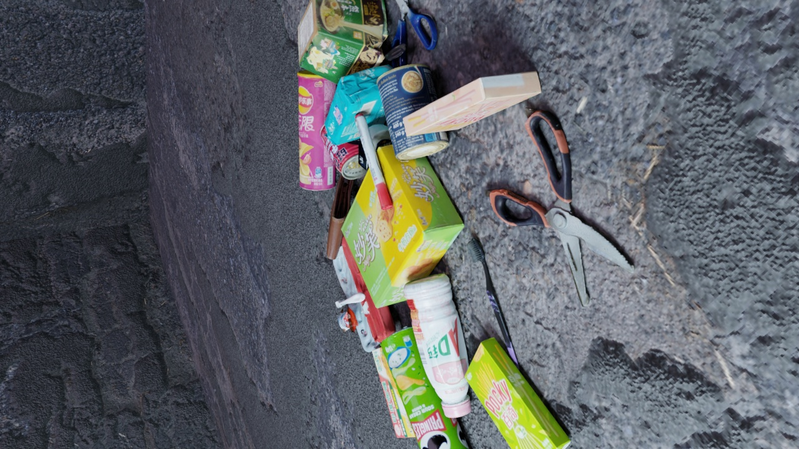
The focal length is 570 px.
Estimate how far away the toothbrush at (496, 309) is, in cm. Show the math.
Edges: (472, 236), (516, 365)
Real size across the view ≈ 17.5 cm
Size in the image = √((516 − 472)² + (365 − 236)²) = 136 px
Depth = focal length × real size / size in the image = 570 × 17.5 / 136 = 73.3 cm
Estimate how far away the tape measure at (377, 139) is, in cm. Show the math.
Edges: (386, 125), (358, 160)
Real size across the view ≈ 6.8 cm
Size in the image = √((386 − 358)² + (160 − 125)²) = 45 px
Depth = focal length × real size / size in the image = 570 × 6.8 / 45 = 86.1 cm
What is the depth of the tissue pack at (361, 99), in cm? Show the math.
Edges: (388, 65), (332, 144)
Real size across the view ≈ 14.6 cm
Size in the image = √((388 − 332)² + (144 − 65)²) = 97 px
Depth = focal length × real size / size in the image = 570 × 14.6 / 97 = 85.8 cm
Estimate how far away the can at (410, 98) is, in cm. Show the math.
Edges: (400, 66), (424, 157)
Real size across the view ≈ 12.6 cm
Size in the image = √((424 − 400)² + (157 − 66)²) = 94 px
Depth = focal length × real size / size in the image = 570 × 12.6 / 94 = 76.4 cm
